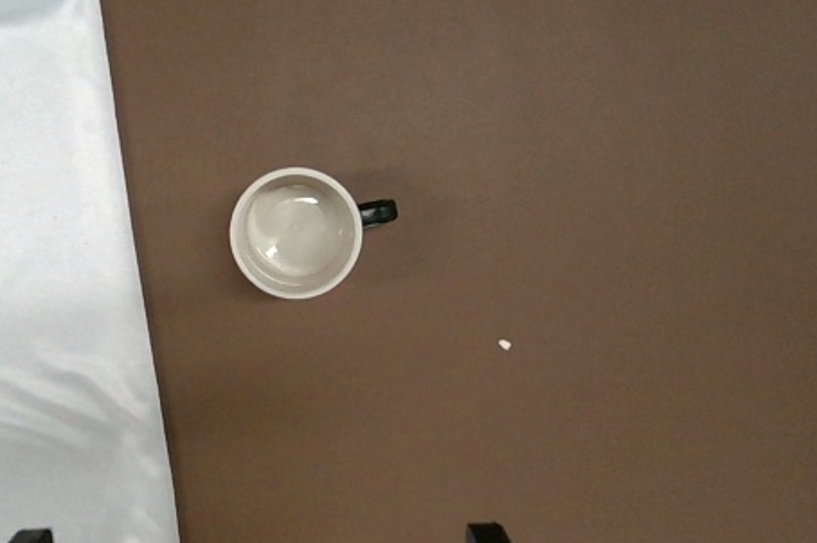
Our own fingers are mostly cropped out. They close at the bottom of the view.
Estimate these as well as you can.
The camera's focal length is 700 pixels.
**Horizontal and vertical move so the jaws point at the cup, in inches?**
0.2 right, then 2.3 up

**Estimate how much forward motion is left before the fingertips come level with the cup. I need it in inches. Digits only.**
16.7

